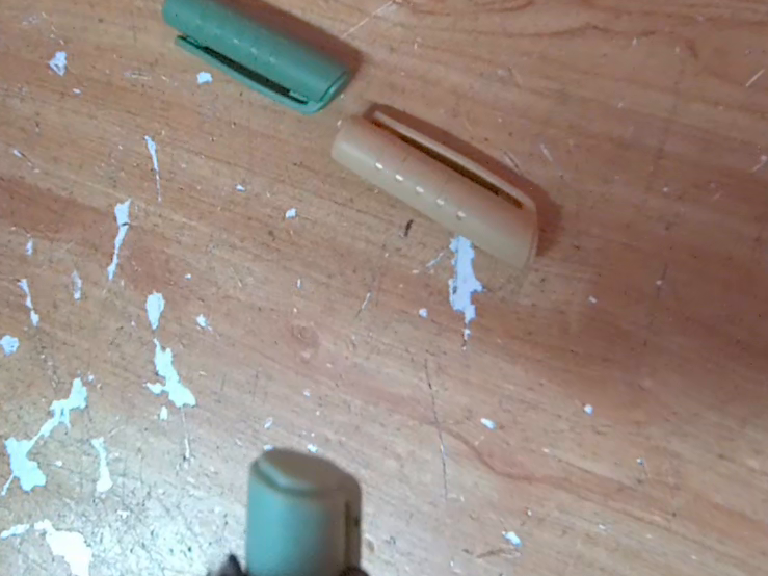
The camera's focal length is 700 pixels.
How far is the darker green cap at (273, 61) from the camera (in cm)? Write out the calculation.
Real span: about 5.8 cm
Edges: (164, 5), (338, 95)
Apparent span = sqrt((338 - 164)^2 + (95 - 5)^2) = 196 px
Depth = focal length * real span / apparent span = 700 * 5.8 / 196 = 20.7 cm
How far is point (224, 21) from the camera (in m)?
0.20
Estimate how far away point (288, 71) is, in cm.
19.4
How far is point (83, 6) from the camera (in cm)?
22.4
